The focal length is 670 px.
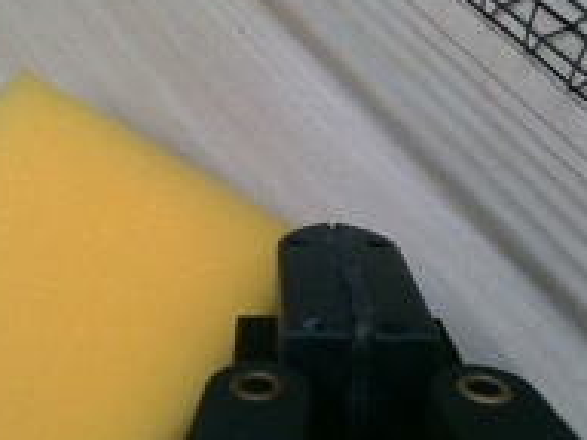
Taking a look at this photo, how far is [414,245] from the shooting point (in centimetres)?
13.4

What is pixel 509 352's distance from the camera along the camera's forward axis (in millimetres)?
123

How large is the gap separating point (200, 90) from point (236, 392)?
0.330 ft

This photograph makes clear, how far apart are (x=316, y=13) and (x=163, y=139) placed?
0.049m

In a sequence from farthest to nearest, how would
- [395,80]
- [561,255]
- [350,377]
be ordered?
1. [395,80]
2. [561,255]
3. [350,377]

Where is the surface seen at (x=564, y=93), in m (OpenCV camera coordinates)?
(0.059, -0.028, 0.148)

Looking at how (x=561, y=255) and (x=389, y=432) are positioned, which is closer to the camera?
(x=389, y=432)

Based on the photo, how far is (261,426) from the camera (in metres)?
0.064

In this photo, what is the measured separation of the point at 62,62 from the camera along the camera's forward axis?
163mm

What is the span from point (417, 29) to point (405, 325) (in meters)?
0.100

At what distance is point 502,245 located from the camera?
0.133 metres

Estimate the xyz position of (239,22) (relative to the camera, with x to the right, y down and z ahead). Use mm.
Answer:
(-13, -49, 164)

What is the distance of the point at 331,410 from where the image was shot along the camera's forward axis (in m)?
0.077

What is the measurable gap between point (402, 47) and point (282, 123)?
0.034m

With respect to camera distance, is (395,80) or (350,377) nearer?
(350,377)

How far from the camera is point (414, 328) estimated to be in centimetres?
7.8

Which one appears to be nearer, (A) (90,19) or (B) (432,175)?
(B) (432,175)

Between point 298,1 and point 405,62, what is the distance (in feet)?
0.106

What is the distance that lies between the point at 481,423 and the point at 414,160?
0.085m

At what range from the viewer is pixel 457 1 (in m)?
0.162

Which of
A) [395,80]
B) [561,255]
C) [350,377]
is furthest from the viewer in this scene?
[395,80]

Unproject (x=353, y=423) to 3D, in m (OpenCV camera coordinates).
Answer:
(0.007, 0.024, 0.078)

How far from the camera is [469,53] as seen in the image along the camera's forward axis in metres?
0.155
